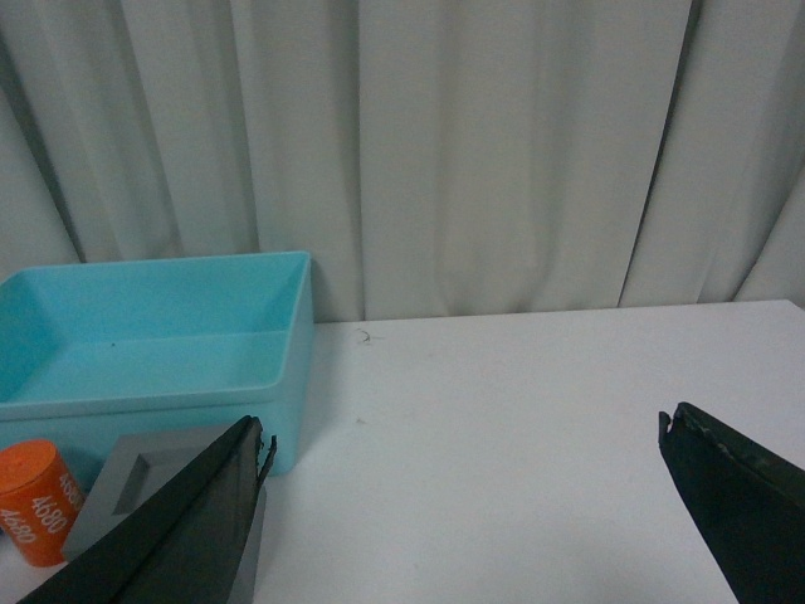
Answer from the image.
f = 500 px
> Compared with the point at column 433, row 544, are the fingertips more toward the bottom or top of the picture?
top
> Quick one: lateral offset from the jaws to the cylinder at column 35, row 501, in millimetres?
252mm left
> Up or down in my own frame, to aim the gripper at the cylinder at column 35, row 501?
down
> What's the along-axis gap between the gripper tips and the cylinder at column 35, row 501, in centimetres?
14.4cm
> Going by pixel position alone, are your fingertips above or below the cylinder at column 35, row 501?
above
